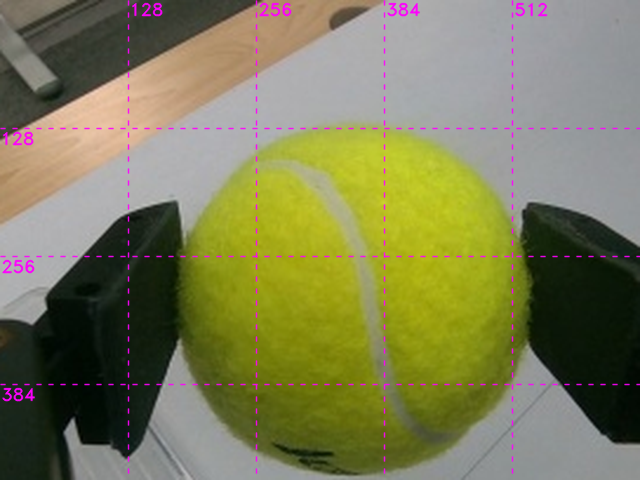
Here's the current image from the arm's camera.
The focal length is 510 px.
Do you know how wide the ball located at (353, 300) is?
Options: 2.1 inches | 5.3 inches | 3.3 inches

2.1 inches

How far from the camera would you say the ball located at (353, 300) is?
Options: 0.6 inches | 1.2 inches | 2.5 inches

2.5 inches

